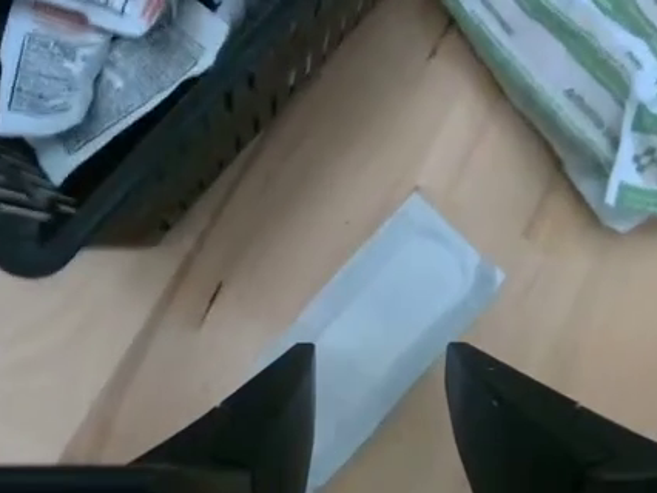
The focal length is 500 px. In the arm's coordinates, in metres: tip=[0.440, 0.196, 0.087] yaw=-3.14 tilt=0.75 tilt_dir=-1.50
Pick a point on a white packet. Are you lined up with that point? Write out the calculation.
White packet: at (51, 48)
Going straight down, the gripper lands at: (383, 385)
Gap right in the picture ≈ -0.086 m
Gap up in the picture ≈ 0.083 m
Picture right, in the arm's axes = (cos(yaw), sin(yaw)) = (cos(-3.14), sin(-3.14)) = (-1.000, -0.002)
Picture up, in the arm's axes = (-sin(yaw), cos(yaw)) = (0.002, -1.000)
Move = gap right × picture right + gap up × picture up = -0.086 × (-1.000, -0.002) + 0.083 × (0.002, -1.000) = (0.086, -0.083) m
Target = tip + move = (0.440, 0.196) + (0.086, -0.083) = (0.526, 0.113) m
Distance to move = √(0.086² + (-0.083)²) = 0.120 m
Lined up (within 0.02 m)? 0.120 ≥ 0.02, so no
